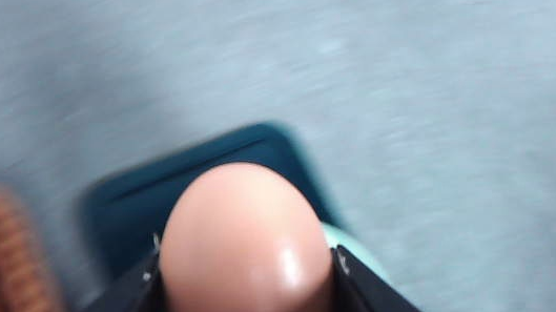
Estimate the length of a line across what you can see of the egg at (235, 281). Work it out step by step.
Actual size: about 3.9 cm
Edges: (163, 281), (332, 281)
Size in the image = 332 - 163 = 169 px
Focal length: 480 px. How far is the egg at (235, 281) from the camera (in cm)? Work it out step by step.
Distance from the camera = focal length * actual size / size in the image = 480 * 3.9 / 169 = 11.1 cm
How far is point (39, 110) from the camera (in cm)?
34.2
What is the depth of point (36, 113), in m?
0.340
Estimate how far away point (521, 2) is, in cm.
50.9
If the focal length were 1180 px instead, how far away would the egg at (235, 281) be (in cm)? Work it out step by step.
Distance from the camera = focal length * actual size / size in the image = 1180 * 3.9 / 169 = 27.2 cm
